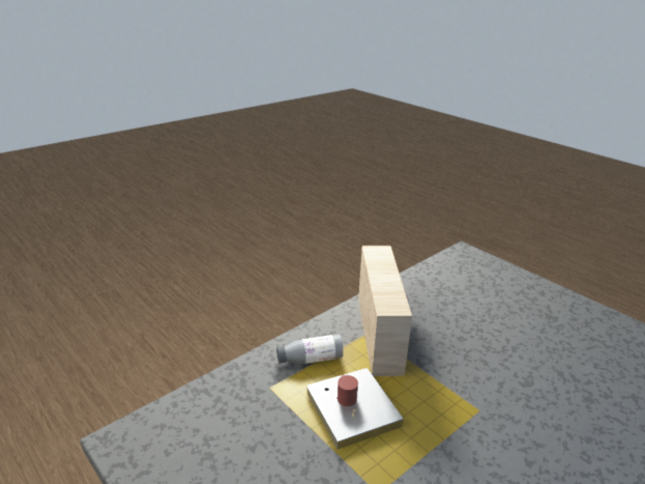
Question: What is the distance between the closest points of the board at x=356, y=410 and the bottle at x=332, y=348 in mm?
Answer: ~48 millimetres.

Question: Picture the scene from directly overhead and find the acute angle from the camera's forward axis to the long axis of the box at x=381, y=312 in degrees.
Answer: ~3 deg.

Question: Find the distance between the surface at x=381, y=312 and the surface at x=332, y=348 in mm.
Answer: ~133 millimetres.

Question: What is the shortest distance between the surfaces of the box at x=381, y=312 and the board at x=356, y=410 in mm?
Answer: ~8 millimetres.

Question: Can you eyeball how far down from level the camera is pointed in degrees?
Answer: ~29 deg.

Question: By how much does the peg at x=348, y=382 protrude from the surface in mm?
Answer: ~37 millimetres.

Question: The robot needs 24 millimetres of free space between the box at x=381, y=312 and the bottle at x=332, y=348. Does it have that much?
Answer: Yes.

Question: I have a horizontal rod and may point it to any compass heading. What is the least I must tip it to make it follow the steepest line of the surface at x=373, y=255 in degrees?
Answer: ~0 deg.

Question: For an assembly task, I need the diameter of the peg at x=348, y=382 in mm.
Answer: ~35 millimetres.

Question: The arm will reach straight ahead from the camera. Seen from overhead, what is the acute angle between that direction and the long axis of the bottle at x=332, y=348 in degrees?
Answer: ~75 deg.

